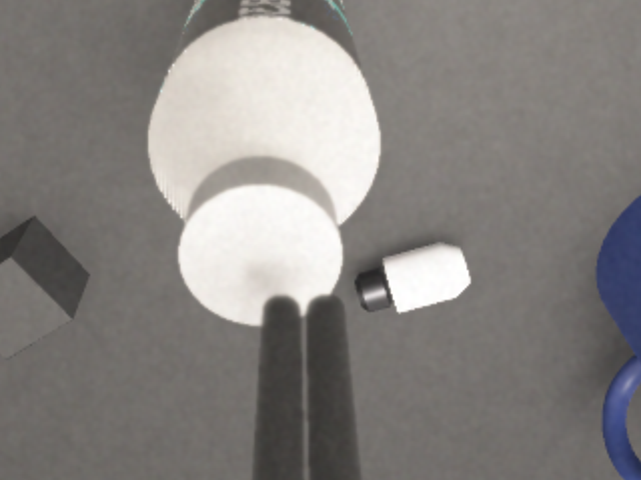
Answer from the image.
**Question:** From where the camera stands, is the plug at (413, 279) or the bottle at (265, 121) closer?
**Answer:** The bottle.

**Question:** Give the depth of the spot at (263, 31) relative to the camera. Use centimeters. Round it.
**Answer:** 18 centimeters.

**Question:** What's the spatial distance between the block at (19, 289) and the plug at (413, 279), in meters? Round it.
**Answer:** 0.15 meters.

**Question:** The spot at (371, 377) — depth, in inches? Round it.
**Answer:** 15 inches.

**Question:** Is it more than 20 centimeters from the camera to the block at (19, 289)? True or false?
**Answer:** True.

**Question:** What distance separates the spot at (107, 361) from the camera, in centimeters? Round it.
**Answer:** 36 centimeters.

